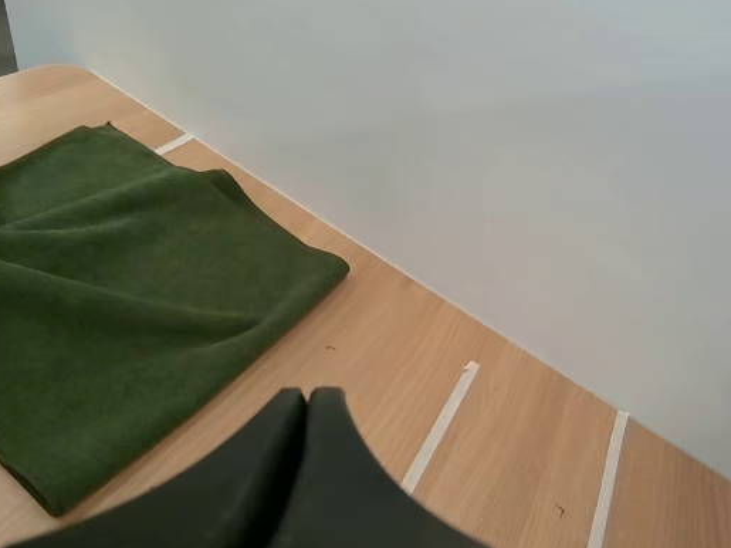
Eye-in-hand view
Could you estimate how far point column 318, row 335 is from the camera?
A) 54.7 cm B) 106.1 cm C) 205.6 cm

A

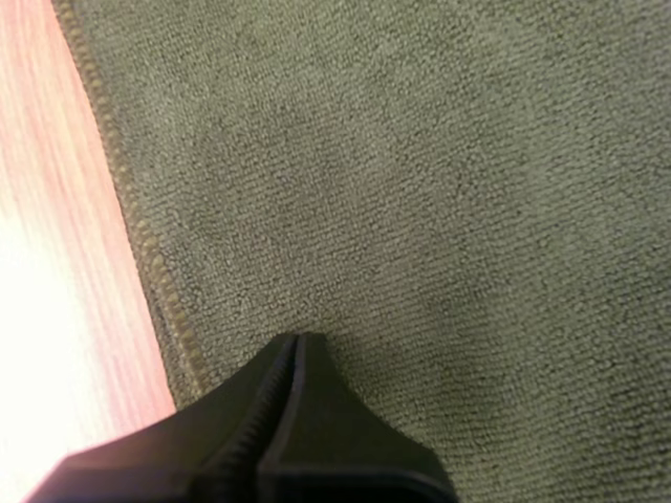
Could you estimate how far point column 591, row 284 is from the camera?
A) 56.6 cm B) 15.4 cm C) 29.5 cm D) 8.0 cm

B

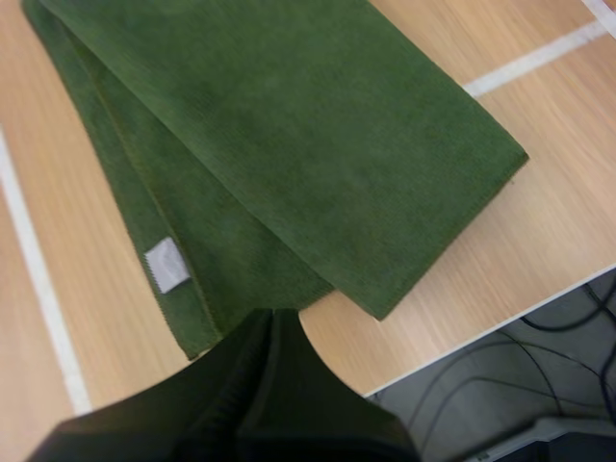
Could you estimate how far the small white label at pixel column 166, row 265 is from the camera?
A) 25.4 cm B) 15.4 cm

A

